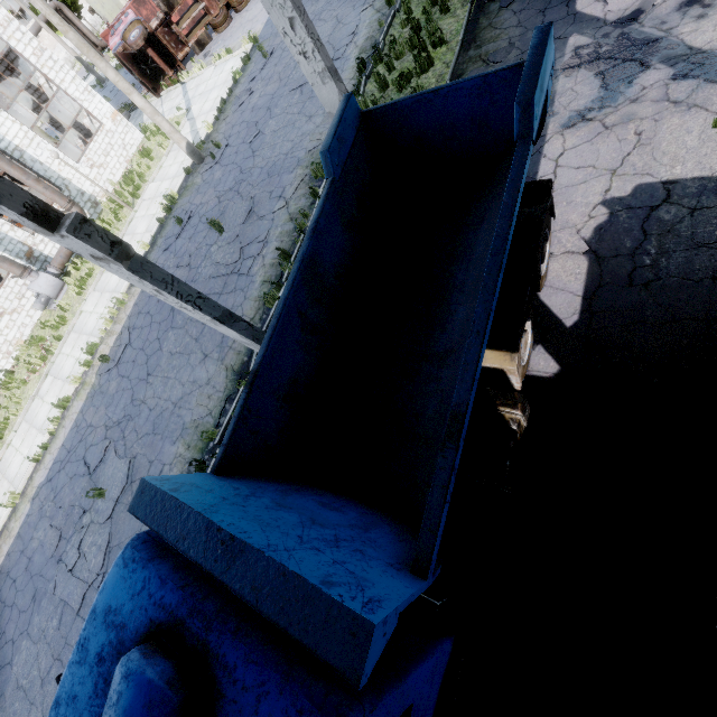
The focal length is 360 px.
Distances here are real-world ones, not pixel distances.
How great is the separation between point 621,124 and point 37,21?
46356 mm

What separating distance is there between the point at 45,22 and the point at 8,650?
1926 inches

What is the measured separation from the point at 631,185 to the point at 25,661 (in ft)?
56.6

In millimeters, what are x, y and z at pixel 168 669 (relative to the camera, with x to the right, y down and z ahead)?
(-1344, 2200, 2537)

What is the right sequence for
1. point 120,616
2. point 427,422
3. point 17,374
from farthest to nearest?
point 17,374
point 427,422
point 120,616

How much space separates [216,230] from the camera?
12.2 m

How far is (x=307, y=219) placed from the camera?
1028 cm

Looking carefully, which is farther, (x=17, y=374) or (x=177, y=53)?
(x=177, y=53)

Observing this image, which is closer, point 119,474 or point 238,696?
point 238,696

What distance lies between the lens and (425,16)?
36.9 ft

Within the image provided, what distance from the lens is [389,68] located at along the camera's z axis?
10898 millimetres

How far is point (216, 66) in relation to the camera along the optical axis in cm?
1952

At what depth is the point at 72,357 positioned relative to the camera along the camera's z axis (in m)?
14.6

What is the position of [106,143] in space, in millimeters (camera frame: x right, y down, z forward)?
(-13965, -11913, 19906)

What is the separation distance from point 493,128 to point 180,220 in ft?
42.5

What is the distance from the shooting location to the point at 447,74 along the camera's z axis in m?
9.64

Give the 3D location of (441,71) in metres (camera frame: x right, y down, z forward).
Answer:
(2.28, -7.87, 9.81)

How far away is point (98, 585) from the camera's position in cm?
884

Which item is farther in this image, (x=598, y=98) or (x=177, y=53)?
(x=177, y=53)

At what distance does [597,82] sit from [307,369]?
8252 millimetres

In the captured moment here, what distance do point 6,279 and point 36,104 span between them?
39.7ft

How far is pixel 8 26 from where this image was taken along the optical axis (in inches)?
642

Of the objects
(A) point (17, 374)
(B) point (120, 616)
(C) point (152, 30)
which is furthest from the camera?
(C) point (152, 30)
